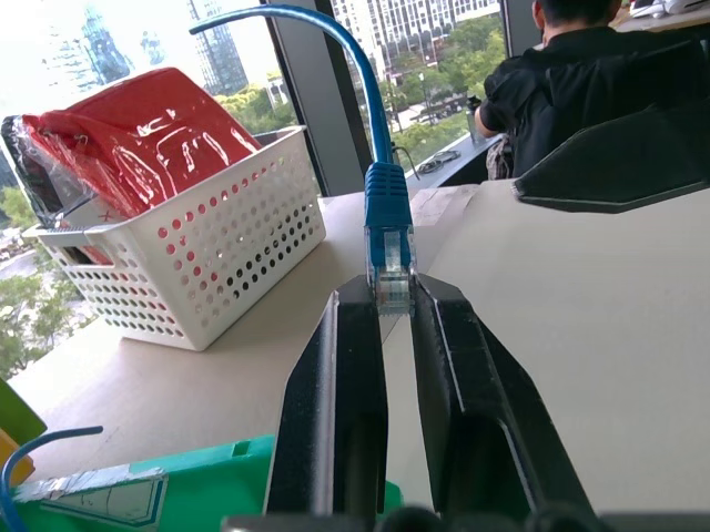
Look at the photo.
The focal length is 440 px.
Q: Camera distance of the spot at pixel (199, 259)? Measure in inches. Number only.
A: 13.9
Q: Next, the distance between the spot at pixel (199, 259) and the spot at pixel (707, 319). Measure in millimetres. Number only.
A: 348
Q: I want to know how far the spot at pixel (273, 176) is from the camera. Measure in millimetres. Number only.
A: 415
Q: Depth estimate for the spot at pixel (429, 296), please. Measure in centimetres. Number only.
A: 8.2
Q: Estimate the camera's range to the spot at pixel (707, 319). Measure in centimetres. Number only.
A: 24.6
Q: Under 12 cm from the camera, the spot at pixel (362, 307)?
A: Yes
